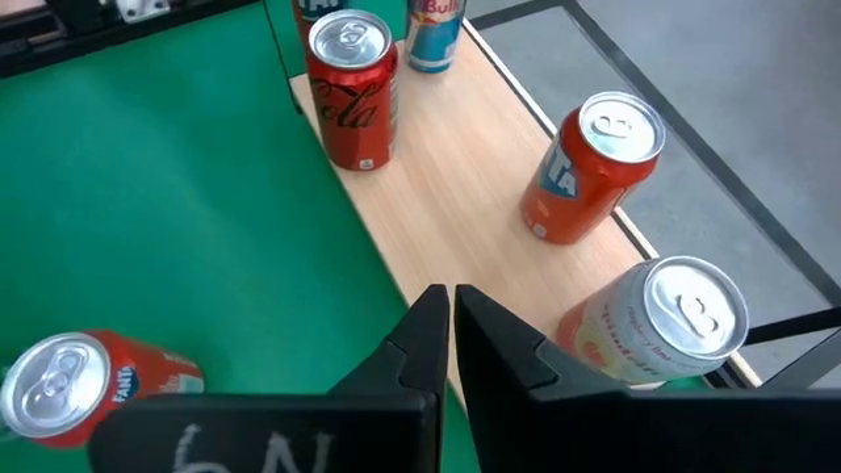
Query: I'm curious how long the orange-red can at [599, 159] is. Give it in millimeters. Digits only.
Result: 123
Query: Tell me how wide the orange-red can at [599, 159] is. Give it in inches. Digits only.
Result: 2.4
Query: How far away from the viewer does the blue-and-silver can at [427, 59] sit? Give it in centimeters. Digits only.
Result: 41.3
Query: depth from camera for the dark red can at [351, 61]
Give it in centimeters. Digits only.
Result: 27.6
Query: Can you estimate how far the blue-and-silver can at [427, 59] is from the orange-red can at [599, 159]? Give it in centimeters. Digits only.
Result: 22.2
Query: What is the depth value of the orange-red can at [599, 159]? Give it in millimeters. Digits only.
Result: 258
